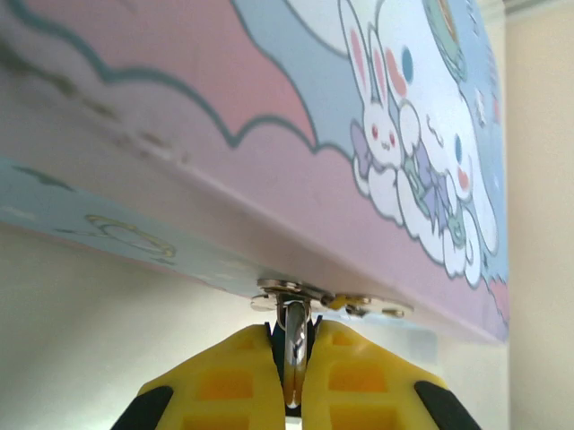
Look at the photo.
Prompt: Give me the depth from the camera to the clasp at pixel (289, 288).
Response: ~0.080 m

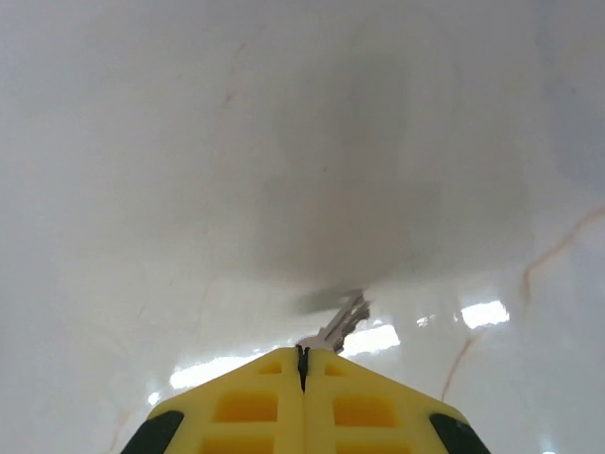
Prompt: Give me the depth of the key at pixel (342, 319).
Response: ~0.116 m

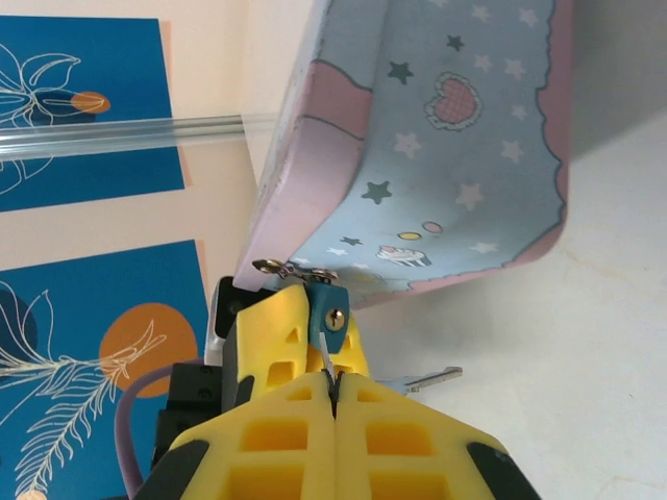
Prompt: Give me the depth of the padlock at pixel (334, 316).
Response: ~0.150 m

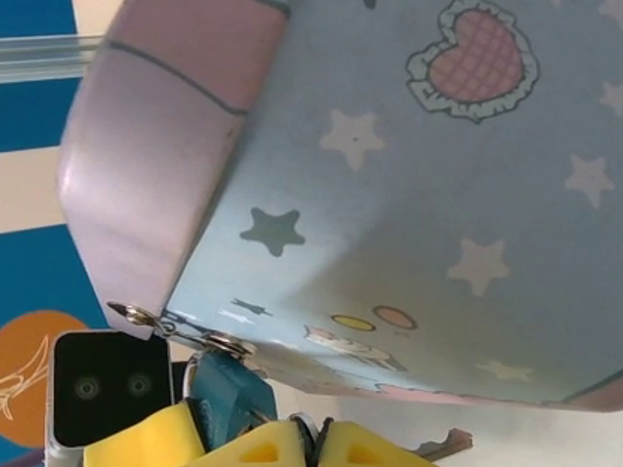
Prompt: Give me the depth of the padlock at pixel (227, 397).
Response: ~0.118 m

